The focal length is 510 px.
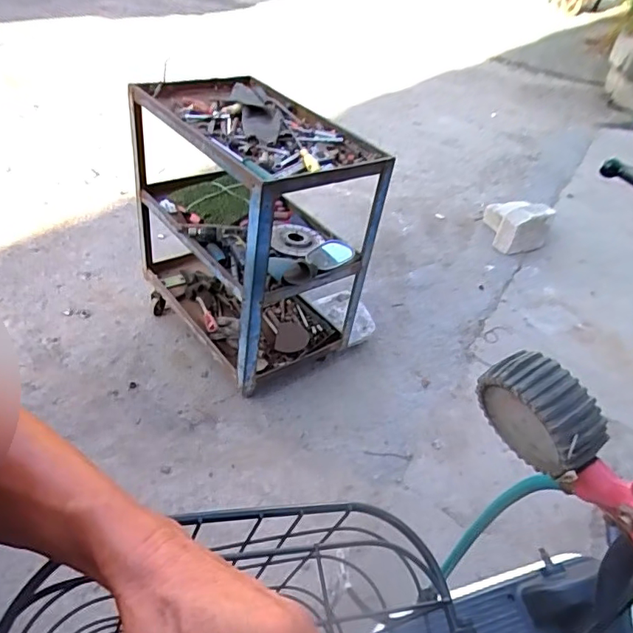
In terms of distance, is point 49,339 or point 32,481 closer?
point 32,481

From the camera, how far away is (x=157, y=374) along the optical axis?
159.3 centimetres

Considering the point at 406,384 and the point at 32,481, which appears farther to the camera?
the point at 406,384

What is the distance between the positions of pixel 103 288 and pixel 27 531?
1.762 meters

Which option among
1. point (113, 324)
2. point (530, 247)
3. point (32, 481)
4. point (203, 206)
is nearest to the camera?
point (32, 481)

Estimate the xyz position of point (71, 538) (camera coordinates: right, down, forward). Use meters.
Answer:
(-0.141, 0.128, 0.295)

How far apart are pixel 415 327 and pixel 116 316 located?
1.087 m

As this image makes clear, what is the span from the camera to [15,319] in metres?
1.794

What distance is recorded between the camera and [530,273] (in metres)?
2.239

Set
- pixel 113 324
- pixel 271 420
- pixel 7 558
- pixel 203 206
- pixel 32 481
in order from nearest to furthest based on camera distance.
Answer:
pixel 32 481 < pixel 7 558 < pixel 271 420 < pixel 203 206 < pixel 113 324

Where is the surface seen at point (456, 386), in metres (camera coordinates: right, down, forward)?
(0.465, 0.232, 1.697)

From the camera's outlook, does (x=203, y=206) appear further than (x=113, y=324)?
No

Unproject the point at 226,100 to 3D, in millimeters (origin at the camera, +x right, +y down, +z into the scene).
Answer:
(-262, -630, 1489)

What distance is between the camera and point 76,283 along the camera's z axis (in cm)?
198.0

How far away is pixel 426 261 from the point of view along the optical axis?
2267 mm

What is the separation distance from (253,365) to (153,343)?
49.5 cm

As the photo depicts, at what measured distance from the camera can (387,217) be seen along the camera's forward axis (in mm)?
2581

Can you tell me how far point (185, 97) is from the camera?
4.782ft

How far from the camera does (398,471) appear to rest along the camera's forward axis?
4.609 ft

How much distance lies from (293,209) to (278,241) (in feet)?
0.663

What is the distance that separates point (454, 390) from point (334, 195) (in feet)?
4.476

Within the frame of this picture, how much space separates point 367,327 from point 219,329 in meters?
0.494

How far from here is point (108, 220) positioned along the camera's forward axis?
7.733ft
